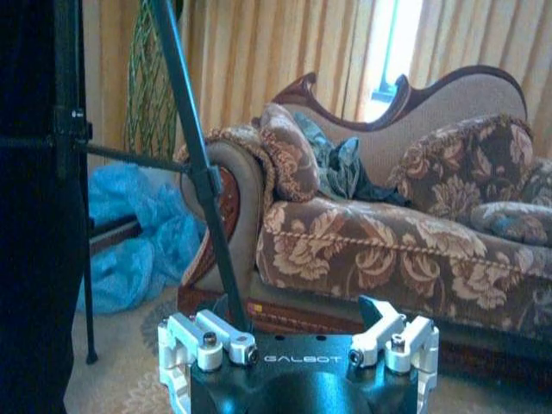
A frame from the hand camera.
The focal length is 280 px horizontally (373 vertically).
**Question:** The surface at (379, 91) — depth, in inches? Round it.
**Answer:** 94 in.

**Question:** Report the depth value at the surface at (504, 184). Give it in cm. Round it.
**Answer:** 151 cm or so.

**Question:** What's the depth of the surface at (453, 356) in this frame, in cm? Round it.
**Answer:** The depth is 108 cm.

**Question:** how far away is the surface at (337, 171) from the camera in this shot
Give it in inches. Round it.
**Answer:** Depth: 56 in.

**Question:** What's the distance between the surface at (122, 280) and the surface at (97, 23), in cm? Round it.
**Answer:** The distance is about 181 cm.

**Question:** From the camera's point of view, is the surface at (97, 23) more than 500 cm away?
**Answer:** no

